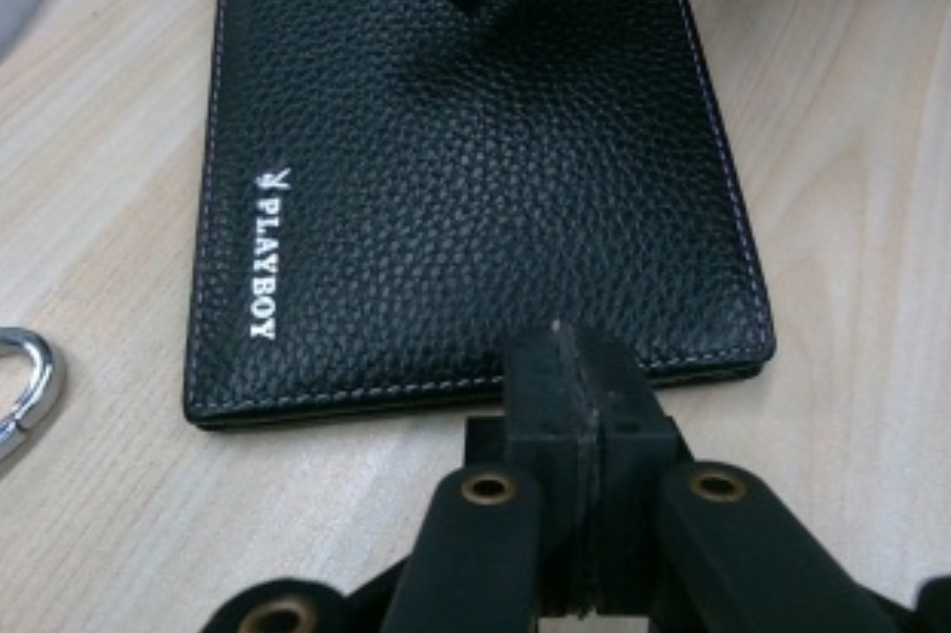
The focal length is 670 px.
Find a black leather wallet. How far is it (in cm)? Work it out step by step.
Location: (469, 188)
Edge pixels: (203, 197), (741, 197)
Apparent size = 741 - 203 = 538 px
Real size: about 9.9 cm
Depth = focal length * real size / apparent size = 670 * 9.9 / 538 = 12.3 cm
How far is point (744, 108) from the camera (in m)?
0.144
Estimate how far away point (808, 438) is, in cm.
11.1
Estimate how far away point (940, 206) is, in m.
0.132
